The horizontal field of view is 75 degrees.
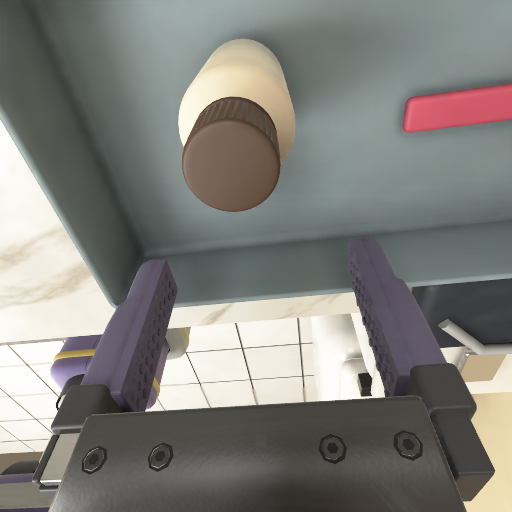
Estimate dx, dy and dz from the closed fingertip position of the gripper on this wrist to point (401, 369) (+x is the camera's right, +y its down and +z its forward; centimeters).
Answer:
(3.4, 2.4, -5.0)

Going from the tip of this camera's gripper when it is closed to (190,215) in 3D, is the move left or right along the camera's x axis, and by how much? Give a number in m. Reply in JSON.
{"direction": "left", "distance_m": 0.039}

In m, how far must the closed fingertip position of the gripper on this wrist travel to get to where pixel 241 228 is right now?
0.071

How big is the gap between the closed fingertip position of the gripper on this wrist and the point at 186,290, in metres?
0.064

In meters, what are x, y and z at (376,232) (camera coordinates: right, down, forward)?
(0.071, -0.014, 0.196)

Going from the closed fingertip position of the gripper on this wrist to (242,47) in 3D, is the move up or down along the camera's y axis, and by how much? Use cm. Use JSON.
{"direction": "up", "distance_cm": 7.6}

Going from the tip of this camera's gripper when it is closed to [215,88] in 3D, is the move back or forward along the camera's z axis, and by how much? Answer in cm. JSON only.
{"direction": "back", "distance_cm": 4.1}

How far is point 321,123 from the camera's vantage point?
16.0 cm

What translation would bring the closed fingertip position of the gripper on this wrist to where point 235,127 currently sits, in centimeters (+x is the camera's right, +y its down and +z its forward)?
(-0.6, -3.2, -5.7)

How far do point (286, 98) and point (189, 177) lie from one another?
0.039 metres

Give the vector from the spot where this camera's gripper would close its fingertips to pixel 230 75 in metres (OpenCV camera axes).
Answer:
(-0.008, -0.052, -0.041)

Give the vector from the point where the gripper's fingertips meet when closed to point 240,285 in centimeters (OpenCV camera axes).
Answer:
(-0.9, 1.2, 4.7)

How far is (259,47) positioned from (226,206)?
77 mm

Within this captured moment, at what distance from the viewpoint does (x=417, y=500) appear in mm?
52

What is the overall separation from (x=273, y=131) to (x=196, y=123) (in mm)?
19

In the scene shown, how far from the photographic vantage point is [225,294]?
0.568ft

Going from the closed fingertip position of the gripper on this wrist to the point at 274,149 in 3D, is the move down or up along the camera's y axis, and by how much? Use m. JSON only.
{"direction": "up", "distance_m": 0.028}

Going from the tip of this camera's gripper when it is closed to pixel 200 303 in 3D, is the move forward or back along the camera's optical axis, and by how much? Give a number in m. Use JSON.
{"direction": "forward", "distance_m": 0.042}

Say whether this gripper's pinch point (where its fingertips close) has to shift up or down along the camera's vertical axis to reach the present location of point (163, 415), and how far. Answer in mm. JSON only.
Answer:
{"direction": "down", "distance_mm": 29}

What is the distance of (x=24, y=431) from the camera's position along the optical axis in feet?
7.724
